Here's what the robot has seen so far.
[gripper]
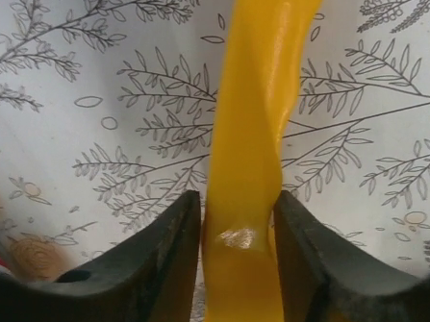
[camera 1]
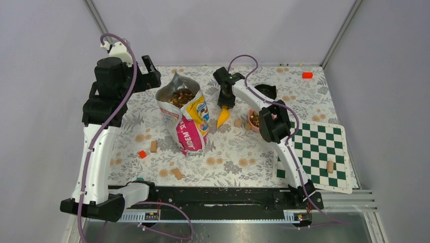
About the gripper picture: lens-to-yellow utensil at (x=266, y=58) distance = 0.120 m
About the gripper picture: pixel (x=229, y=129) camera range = 0.127 m
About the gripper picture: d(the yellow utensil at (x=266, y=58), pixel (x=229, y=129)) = 0.024 m
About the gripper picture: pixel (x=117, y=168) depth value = 0.177 m
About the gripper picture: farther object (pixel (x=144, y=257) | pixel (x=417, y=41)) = pixel (x=417, y=41)
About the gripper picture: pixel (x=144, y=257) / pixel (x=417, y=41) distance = 0.108 m
